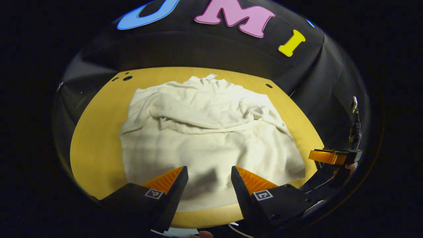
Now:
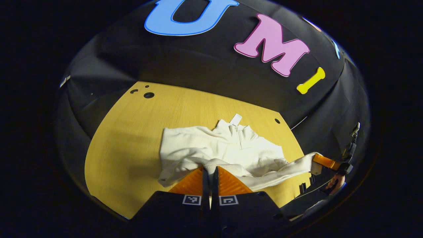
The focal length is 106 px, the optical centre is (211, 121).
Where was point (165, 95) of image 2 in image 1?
[142, 75]
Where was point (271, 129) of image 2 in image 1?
[260, 91]
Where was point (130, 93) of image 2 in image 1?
[112, 81]
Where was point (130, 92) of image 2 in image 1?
[112, 80]
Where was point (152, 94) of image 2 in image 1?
[131, 77]
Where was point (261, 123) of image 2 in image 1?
[247, 85]
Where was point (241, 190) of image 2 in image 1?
on the gripper
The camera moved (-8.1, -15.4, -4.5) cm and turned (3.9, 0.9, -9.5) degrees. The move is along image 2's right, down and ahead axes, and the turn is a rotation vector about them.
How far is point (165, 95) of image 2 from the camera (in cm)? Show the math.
Same point in image 1: (142, 75)
Lens distortion: too large to triangulate
Estimated depth ≈ 48.4 cm
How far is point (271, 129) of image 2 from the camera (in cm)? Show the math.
Same point in image 1: (260, 91)
Lens distortion: too large to triangulate
Estimated depth ≈ 54.3 cm
